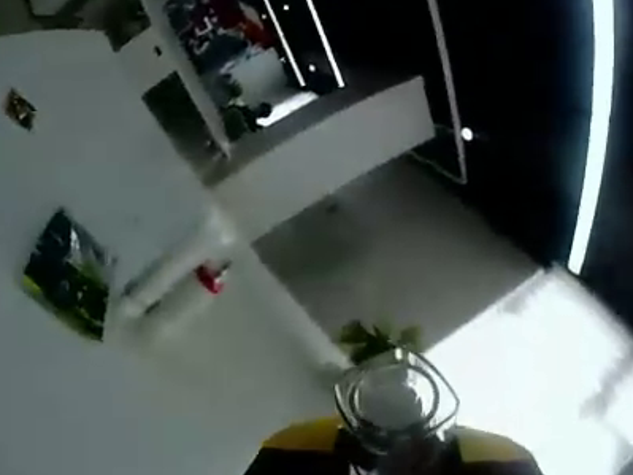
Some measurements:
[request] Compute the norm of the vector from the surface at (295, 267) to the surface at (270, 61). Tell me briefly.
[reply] approx 14.3 ft
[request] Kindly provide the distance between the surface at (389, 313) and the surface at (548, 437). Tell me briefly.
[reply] 5.4 ft
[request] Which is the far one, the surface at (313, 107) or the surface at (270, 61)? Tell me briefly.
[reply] the surface at (270, 61)
